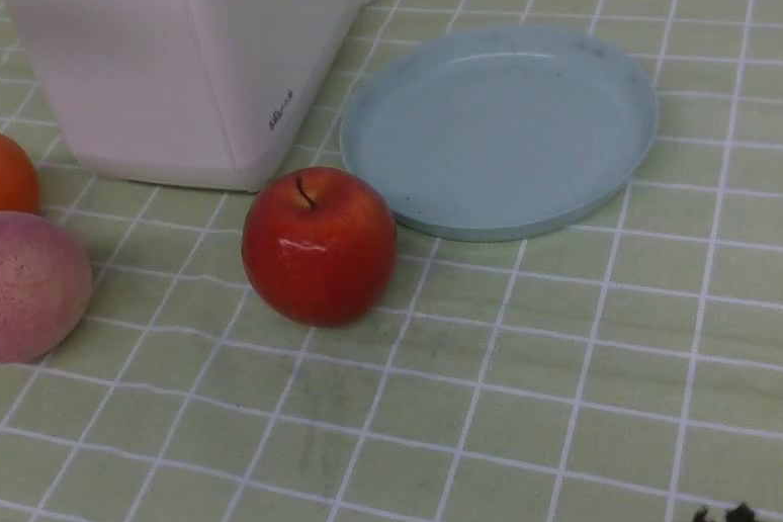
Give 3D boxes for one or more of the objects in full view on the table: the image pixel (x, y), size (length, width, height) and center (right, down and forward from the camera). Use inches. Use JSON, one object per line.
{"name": "red apple", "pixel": [319, 244], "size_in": [2.6, 2.5, 2.8], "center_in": [-1.3, 0.2, 18.2]}

